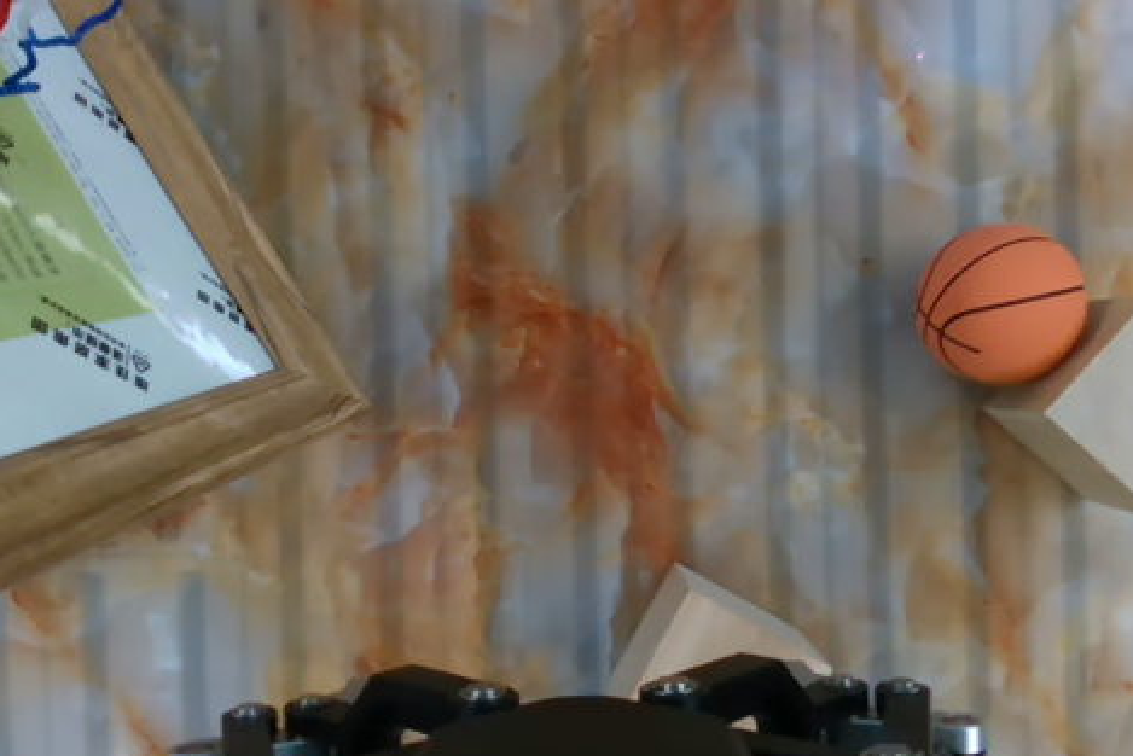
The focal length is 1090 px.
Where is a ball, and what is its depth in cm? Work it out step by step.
Location: (1003, 288)
Edge pixels: (1001, 225), (1001, 385)
Size in the image = 385 - 225 = 160 px
Physical size ≈ 5.9 cm
Distance from the camera = focal length * physical size / size in the image = 1090 * 5.9 / 160 = 40.2 cm
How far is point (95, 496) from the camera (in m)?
0.300
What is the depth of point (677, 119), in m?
0.448
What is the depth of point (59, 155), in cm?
37.3
